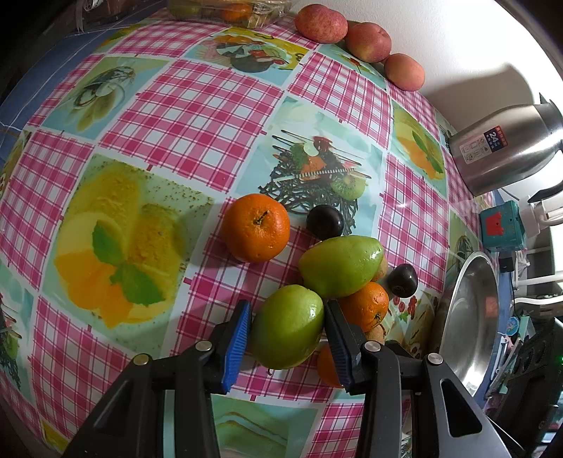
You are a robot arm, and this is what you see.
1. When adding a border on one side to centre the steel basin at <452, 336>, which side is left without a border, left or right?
left
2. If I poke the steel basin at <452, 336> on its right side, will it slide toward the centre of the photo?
yes
